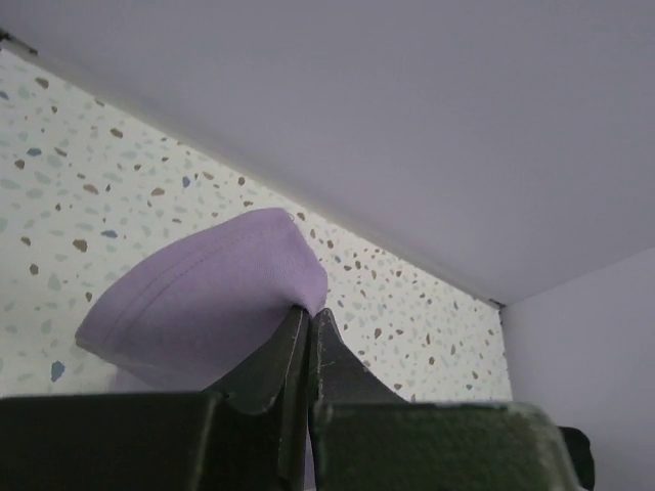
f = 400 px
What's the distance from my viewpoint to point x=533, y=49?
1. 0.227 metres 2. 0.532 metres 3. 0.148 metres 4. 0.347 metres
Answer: 2
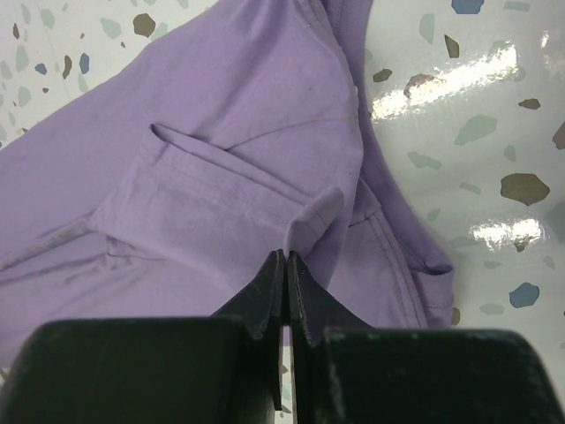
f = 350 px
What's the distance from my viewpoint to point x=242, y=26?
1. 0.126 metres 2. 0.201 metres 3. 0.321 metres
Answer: 2
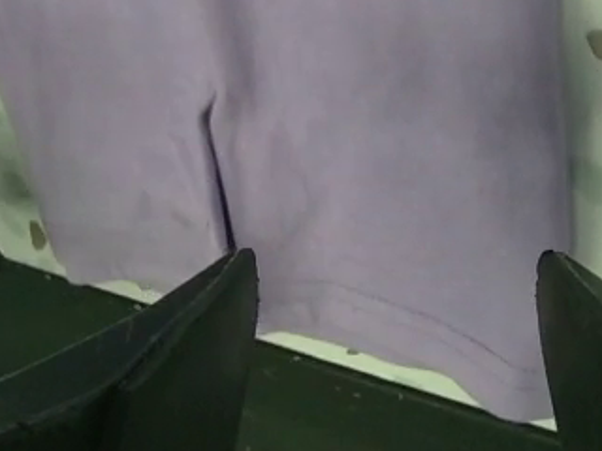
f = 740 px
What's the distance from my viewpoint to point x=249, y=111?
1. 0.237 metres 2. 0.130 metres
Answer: 1
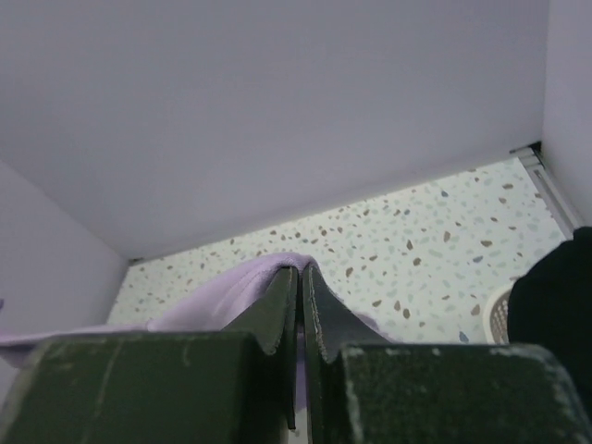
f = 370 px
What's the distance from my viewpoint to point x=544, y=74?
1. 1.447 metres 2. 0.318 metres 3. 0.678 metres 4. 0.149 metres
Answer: 3
